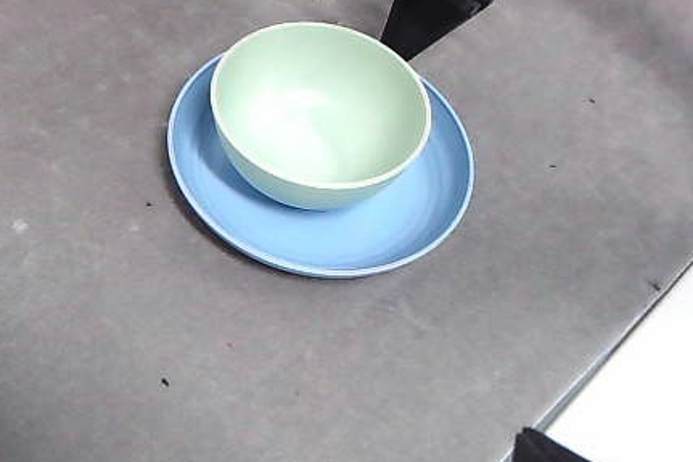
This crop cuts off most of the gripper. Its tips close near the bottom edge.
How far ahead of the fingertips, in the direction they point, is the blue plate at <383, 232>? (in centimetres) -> about 33.6 centimetres
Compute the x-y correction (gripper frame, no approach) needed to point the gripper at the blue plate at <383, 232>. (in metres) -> right by 0.085 metres, then down by 0.064 metres
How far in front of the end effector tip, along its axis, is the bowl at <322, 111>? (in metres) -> about 0.412 metres
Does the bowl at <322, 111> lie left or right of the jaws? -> right
